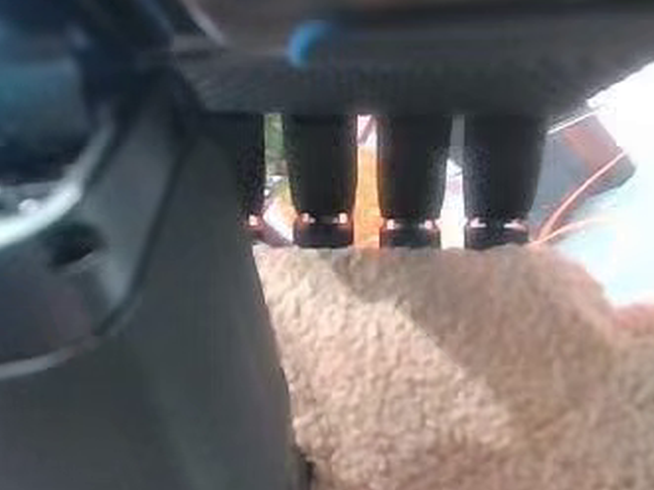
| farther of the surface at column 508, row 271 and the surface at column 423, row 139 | the surface at column 423, row 139 |
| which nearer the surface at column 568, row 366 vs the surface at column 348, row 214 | the surface at column 568, row 366 |
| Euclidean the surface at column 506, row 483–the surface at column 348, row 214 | 8 cm |
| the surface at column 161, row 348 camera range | 6 cm |
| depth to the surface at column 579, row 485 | 8 cm |
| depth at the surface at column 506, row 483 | 8 cm |
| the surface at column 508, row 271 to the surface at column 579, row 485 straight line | 3 cm |
